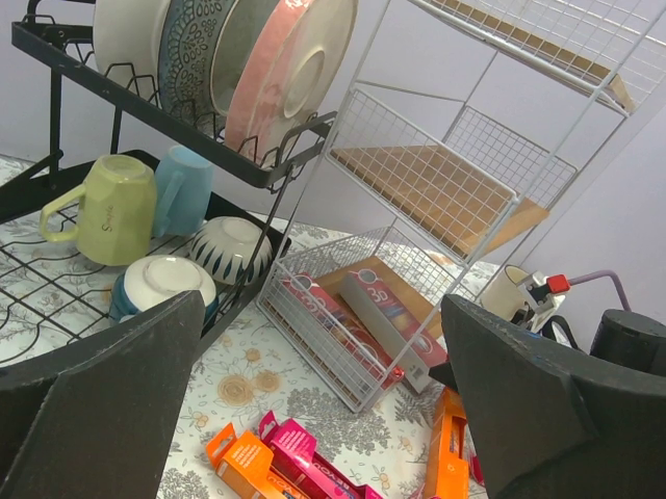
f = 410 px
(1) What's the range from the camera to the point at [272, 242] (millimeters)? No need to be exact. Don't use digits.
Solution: five hundred ninety-three millimetres
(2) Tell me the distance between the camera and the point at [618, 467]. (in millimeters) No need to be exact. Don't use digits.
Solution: sixty-two millimetres
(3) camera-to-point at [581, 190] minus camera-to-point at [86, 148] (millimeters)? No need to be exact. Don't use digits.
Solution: three hundred thirty-three millimetres
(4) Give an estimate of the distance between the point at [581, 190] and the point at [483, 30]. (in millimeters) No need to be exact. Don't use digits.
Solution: seven hundred sixty-two millimetres
